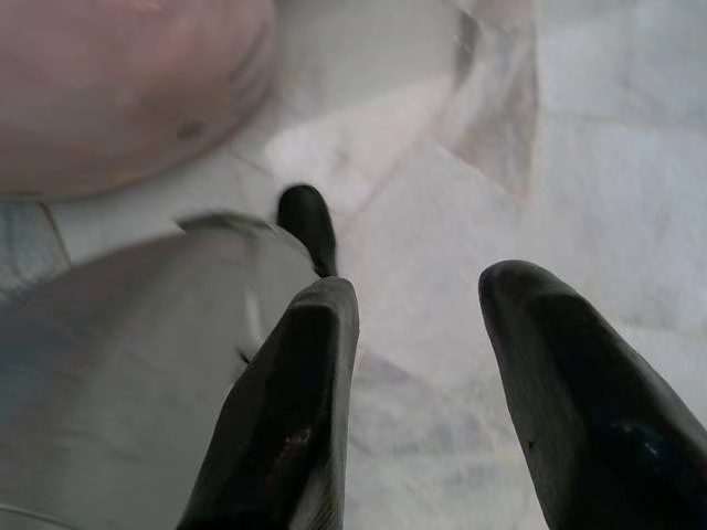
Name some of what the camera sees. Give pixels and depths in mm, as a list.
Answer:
- pink pillow (122, 88): 384 mm

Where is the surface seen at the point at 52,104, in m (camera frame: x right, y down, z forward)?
(-0.246, -0.126, 0.368)

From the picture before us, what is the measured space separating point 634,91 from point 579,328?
2.274 ft

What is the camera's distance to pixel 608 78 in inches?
23.89

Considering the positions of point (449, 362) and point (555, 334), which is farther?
point (449, 362)

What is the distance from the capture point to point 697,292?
2.094 ft

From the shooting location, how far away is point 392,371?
628 mm

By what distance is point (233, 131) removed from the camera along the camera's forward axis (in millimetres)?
606

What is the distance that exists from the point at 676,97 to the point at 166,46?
654 mm

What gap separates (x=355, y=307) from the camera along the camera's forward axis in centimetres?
9.8

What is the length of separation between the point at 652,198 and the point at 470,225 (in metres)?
0.26

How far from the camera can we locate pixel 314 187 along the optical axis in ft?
2.01

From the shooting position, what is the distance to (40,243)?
2.030 ft

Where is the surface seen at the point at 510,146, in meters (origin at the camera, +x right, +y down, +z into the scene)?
(0.221, -0.151, 0.609)

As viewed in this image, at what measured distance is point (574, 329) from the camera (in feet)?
0.22

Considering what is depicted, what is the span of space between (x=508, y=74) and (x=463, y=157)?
127mm

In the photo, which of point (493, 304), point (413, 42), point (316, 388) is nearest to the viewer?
point (316, 388)

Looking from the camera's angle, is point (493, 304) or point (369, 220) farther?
point (369, 220)
